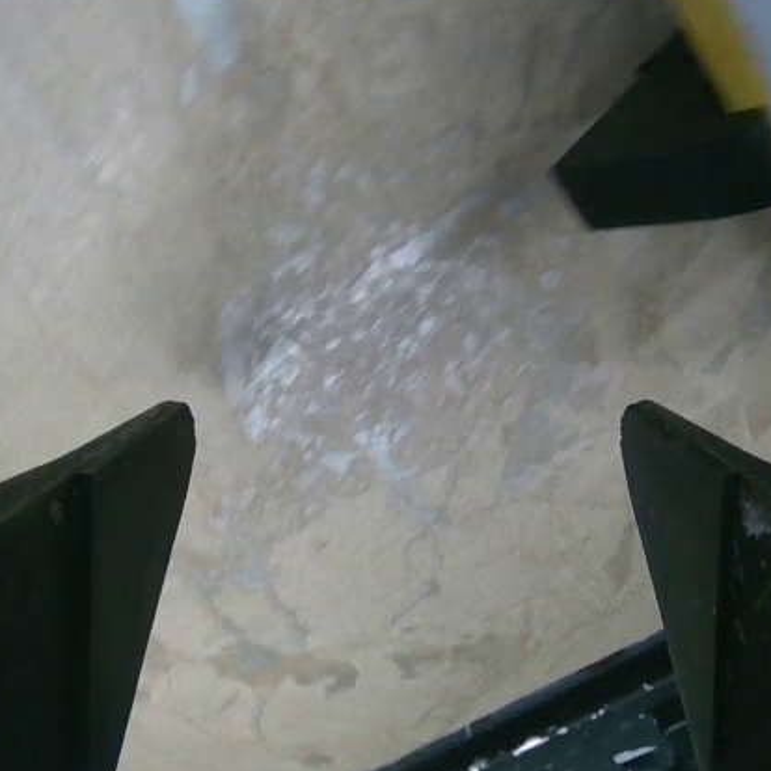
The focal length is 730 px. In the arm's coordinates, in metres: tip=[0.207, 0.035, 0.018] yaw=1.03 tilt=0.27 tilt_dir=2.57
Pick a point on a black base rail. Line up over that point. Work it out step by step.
Black base rail: pixel (589, 742)
Going straight down, the gripper lands at: (407, 378)
Gap right in the picture ≈ 0.066 m
Gap up in the picture ≈ -0.177 m
Picture right, in the arm's axes = (cos(yaw), sin(yaw)) = (cos(1.03), sin(1.03)) = (0.515, 0.857)
Picture up, in the arm's axes = (-sin(yaw), cos(yaw)) = (-0.857, 0.515)
Move = gap right · picture right + gap up · picture up = 0.066 · (0.515, 0.857) + (-0.177) · (-0.857, 0.515) = (0.186, -0.035) m
Goal = tip + move = (0.207, 0.035) + (0.186, -0.035) = (0.393, 0.000) m
Length of the move = √(0.186² + (-0.035)²) = 0.189 m
Lined up before the move (within 0.02 m)? 0.189 ≥ 0.02, so no
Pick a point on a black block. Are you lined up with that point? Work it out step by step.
Black block: pixel (671, 162)
Going straight down, the gripper lands at: (407, 378)
Gap right in the picture ≈ 0.035 m
Gap up in the picture ≈ 0.064 m
Picture right, in the arm's axes = (cos(yaw), sin(yaw)) = (cos(1.03), sin(1.03)) = (0.515, 0.857)
Picture up, in the arm's axes = (-sin(yaw), cos(yaw)) = (-0.857, 0.515)
Move = gap right · picture right + gap up · picture up = 0.035 · (0.515, 0.857) + 0.064 · (-0.857, 0.515) = (-0.037, 0.063) m
Goal = tip + move = (0.207, 0.035) + (-0.037, 0.063) = (0.170, 0.098) m
Length of the move = √((-0.037)² + 0.063²) = 0.073 m
Lined up (within 0.02 m)? 0.073 ≥ 0.02, so no
